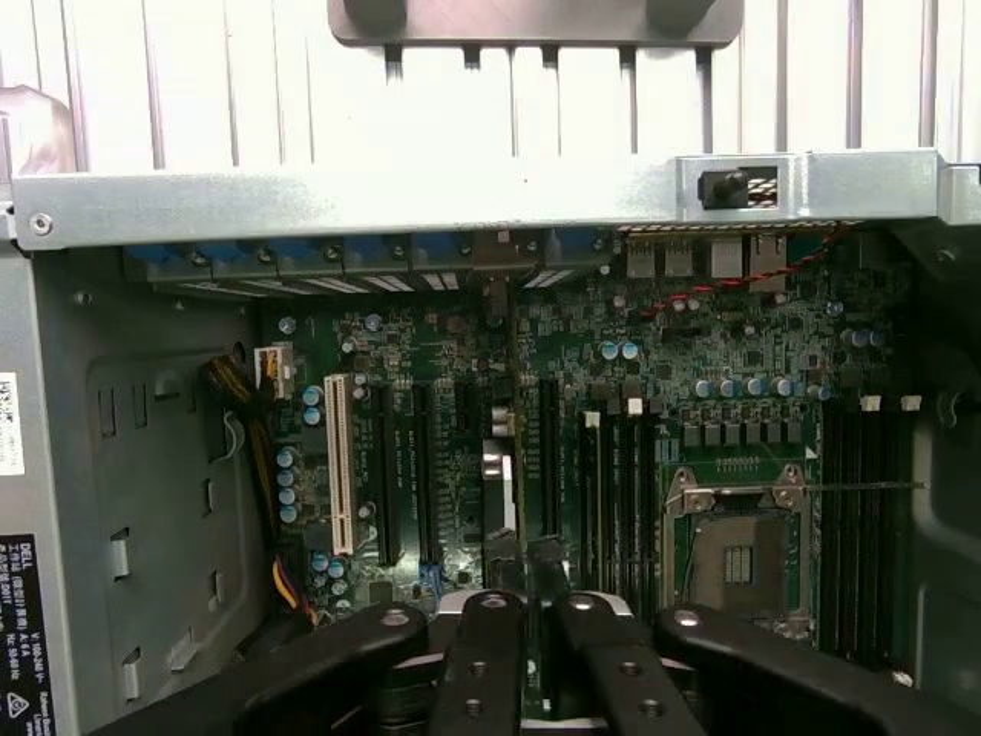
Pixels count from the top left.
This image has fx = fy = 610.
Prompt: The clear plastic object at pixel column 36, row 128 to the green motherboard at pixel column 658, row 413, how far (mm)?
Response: 322 millimeters.

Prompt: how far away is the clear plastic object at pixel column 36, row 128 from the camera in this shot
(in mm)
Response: 281 millimeters.

